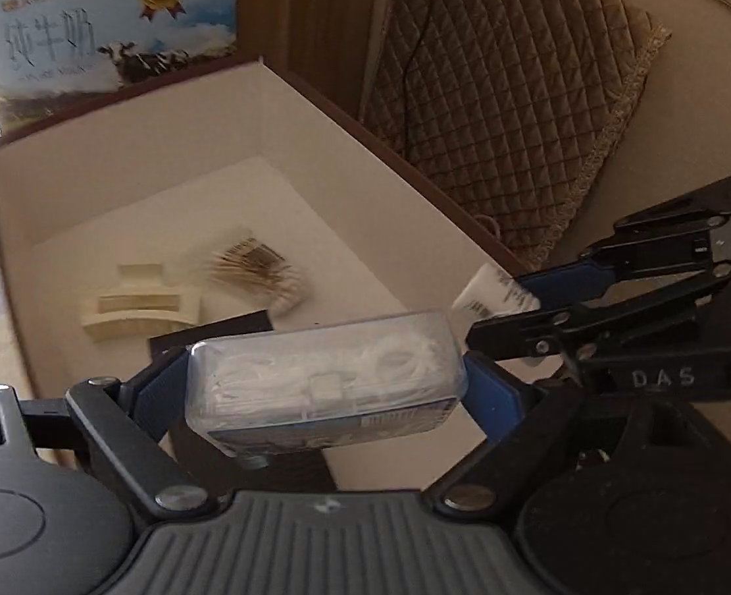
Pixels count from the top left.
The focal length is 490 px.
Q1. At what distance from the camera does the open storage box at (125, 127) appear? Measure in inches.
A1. ~13.4 inches.

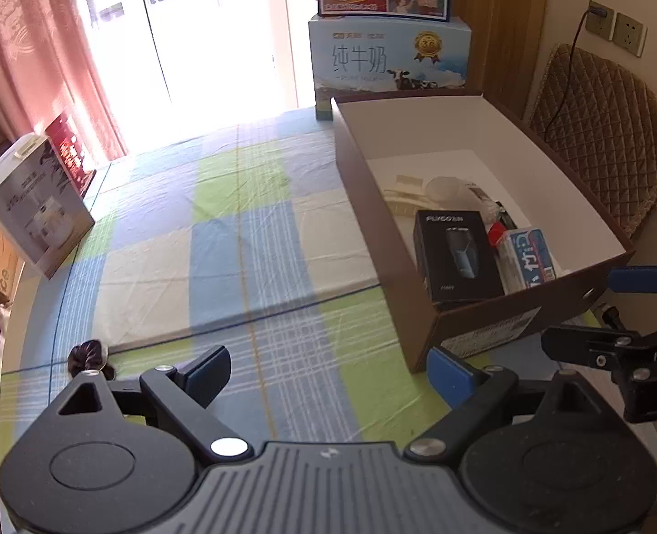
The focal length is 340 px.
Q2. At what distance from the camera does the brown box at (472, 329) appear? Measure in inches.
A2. ~9.8 inches.

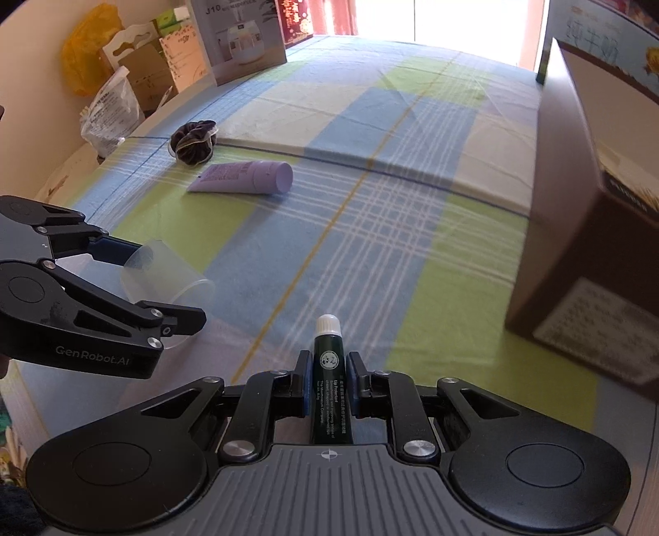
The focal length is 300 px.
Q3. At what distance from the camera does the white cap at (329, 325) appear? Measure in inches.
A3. ~5.5 inches.

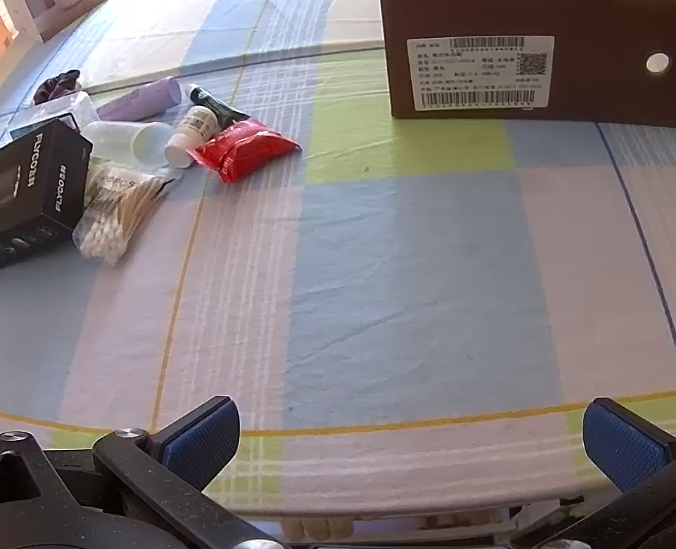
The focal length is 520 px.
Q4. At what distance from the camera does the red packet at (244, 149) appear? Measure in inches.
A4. ~14.4 inches.

